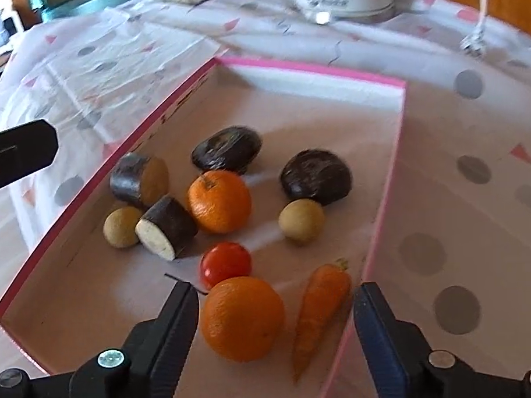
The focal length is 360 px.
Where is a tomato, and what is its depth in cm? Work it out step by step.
Location: (226, 262)
Edge pixels: (199, 272), (249, 253)
Apparent size = √((249 - 199)² + (272 - 253)²) = 53 px
Physical size ≈ 2.8 cm
Distance = focal length × physical size / apparent size = 360 × 2.8 / 53 = 19.0 cm
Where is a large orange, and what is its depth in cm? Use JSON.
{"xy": [241, 317], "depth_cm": 14.5}
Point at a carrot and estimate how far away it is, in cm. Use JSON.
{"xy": [319, 305], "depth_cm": 16.8}
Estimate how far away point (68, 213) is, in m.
0.21
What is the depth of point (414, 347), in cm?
7.8
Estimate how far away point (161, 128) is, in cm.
28.2
